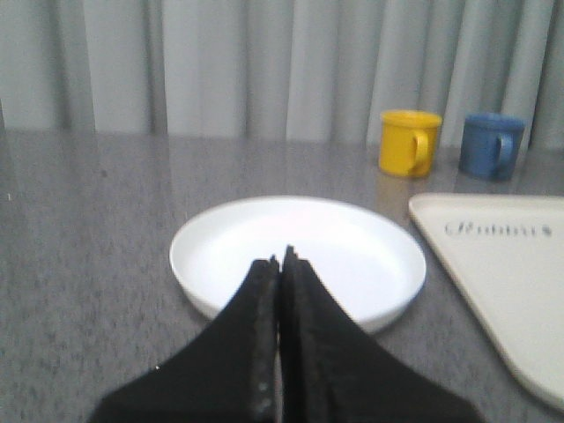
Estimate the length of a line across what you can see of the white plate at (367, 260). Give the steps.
True size ≈ 17.8 cm
Edge pixels: (170, 250), (425, 271)
Size in the image = √((425 − 170)² + (271 − 250)²) = 256 px
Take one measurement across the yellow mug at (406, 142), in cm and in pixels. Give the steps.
True size ≈ 6.6 cm
Edge pixels: (380, 142), (434, 144)
Size in the image = √((434 − 380)² + (144 − 142)²) = 54 px
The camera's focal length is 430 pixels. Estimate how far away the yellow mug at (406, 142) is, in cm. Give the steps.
Depth = focal length × true size / size in the image = 430 × 6.6 / 54 = 52.6 cm
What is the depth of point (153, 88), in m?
0.715
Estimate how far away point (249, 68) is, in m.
0.697
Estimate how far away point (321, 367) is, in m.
0.066
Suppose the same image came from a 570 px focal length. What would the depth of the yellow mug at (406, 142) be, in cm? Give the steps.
Depth = focal length × true size / size in the image = 570 × 6.6 / 54 = 69.7 cm
